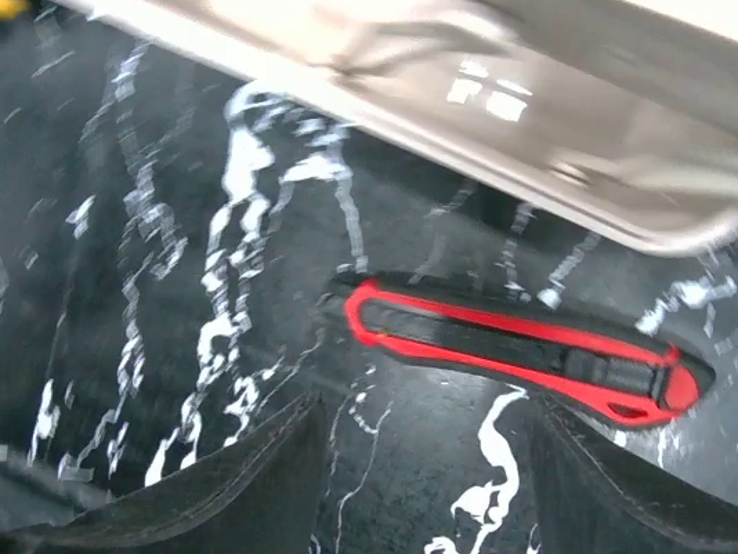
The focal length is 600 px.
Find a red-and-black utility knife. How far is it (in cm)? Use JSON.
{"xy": [628, 377], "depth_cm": 23.7}
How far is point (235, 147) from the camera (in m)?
0.265
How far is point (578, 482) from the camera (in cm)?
9.8
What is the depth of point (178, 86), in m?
0.264
